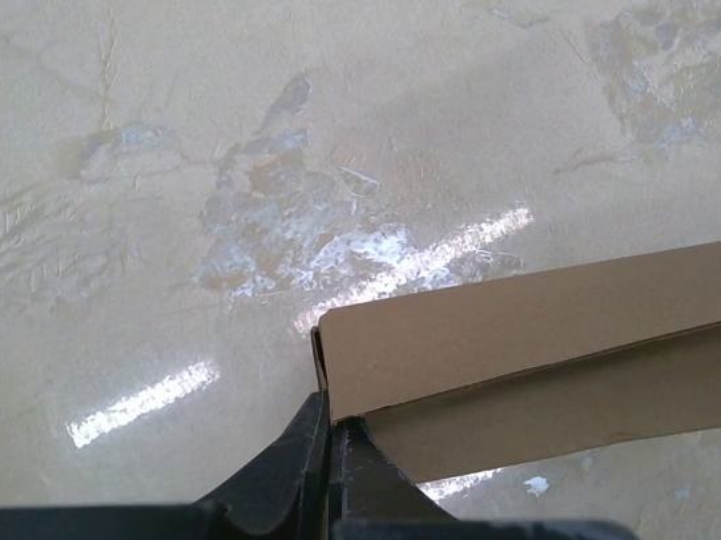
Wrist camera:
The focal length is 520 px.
The box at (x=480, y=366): left or right of the hand?
right
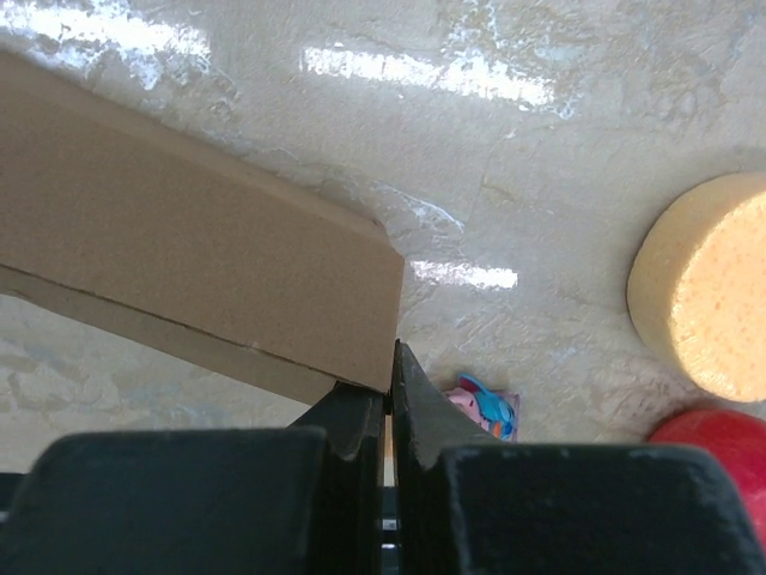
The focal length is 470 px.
The box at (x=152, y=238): left or right of the hand?
left
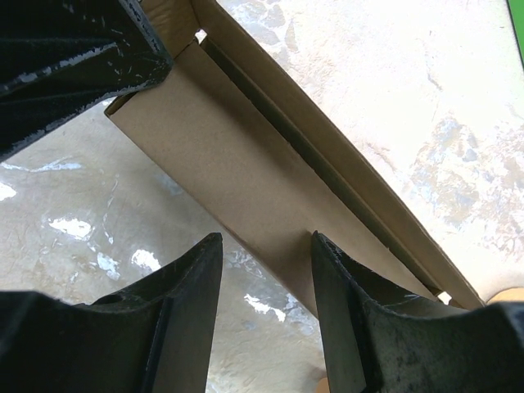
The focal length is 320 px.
The box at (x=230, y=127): left or right of the hand?
left
